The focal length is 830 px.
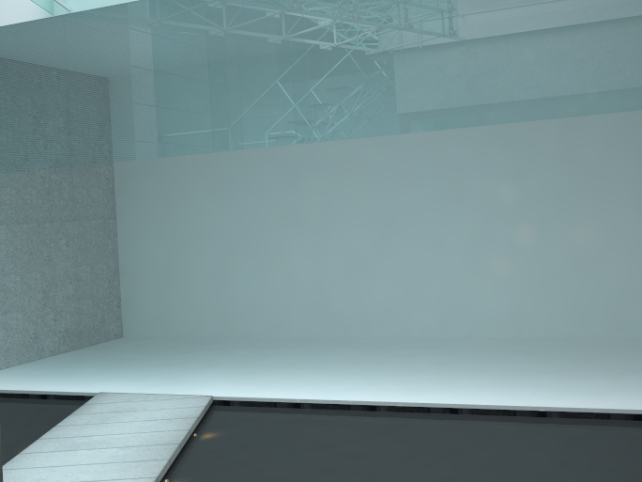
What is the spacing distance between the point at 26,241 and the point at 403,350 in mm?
3425

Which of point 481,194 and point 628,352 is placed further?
point 481,194

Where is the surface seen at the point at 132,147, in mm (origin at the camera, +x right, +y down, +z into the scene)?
(-1276, -637, 5631)

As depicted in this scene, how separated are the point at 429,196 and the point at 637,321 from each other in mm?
1957

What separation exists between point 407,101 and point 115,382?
3.02 metres

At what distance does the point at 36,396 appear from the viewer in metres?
6.07

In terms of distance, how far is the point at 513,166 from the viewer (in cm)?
688

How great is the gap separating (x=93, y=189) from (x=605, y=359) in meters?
5.03

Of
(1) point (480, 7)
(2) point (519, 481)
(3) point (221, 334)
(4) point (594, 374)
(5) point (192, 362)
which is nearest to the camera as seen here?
(2) point (519, 481)

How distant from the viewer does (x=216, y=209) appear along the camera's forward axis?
8040 millimetres

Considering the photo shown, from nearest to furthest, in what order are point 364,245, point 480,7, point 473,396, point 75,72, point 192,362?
point 480,7 → point 473,396 → point 75,72 → point 192,362 → point 364,245

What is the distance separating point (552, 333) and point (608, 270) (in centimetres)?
69

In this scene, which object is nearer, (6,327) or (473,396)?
(473,396)

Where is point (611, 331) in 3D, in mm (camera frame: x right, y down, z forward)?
(2314, 715, 6651)

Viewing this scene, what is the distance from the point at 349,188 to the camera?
748 cm

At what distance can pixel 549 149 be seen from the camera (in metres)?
6.75

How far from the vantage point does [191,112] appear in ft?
17.8

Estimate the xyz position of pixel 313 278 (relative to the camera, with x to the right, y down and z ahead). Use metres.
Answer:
(-0.06, 0.34, 7.67)

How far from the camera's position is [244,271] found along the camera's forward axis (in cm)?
796

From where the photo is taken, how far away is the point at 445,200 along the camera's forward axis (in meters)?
7.13

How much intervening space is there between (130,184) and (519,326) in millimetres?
4073

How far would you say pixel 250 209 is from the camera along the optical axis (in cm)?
790

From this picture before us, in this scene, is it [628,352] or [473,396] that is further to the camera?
[628,352]
